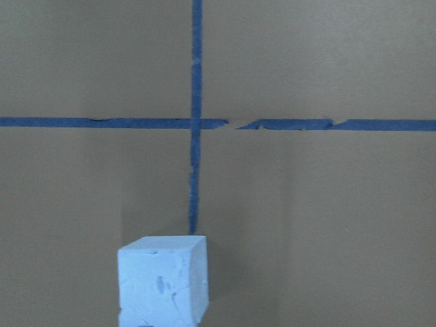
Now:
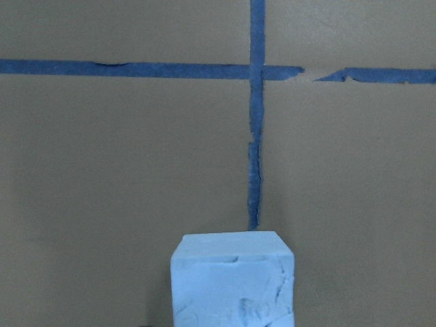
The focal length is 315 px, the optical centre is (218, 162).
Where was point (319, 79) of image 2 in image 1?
[240, 128]
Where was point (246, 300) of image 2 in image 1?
[162, 277]
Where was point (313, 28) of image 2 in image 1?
[235, 91]
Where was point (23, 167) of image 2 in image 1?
[44, 188]
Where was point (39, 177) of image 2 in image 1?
[54, 195]
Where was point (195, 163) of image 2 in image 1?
[153, 186]
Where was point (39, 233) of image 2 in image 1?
[54, 231]
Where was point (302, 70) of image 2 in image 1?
[228, 121]
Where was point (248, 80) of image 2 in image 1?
[189, 129]
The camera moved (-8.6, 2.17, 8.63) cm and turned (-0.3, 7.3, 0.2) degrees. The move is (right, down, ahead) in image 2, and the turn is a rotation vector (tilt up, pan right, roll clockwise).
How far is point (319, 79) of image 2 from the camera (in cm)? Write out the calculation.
Same point in image 1: (240, 128)
Lens distortion: small
Corrected for the turn = (240, 128) rotated by (0.3, -7.3, -0.2) degrees = (200, 126)
Shift in x = 200 - 319 = -119 px
Pixels from centre = 200 - 218 = -18 px
Depth = (focal length * move right - pixels from centre * move ahead) / shift = (315 * (-8.6) - (-18) * 8.63) / (-119) = (-2709 - (-155.34)) / (-119) = -2553.66 / (-119) = 21.5 cm
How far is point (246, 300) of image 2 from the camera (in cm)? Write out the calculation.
Same point in image 1: (162, 277)
Lens distortion: small
Corrected for the turn = (162, 277) rotated by (0.3, -7.3, -0.2) degrees = (120, 279)
Shift in x = 120 - 246 = -126 px
Pixels from centre = 120 - 218 = -98 px
Depth = (focal length * move right - pixels from centre * move ahead) / shift = (315 * (-8.6) - (-98) * 8.63) / (-126) = (-2709 - (-845.74)) / (-126) = -1863.26 / (-126) = 14.8 cm
